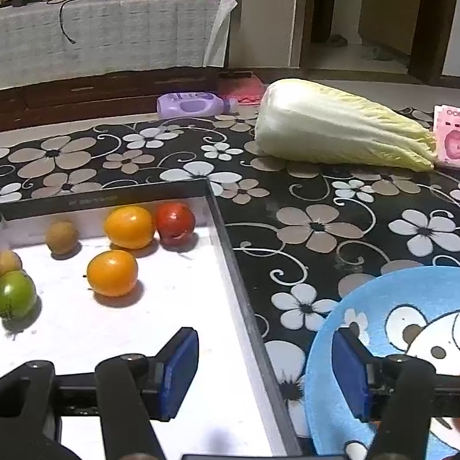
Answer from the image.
**If the robot grabbed the green fruit at x=13, y=293 when it meant to grab the red fruit at x=176, y=220, did it err to the left or right? Return JSON.**
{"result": "left"}

**If a scanner bar swept this photo starting at its right side, which would it pass over later, the green fruit at x=13, y=293 or the red fruit at x=176, y=220? Return JSON.**
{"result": "the green fruit"}

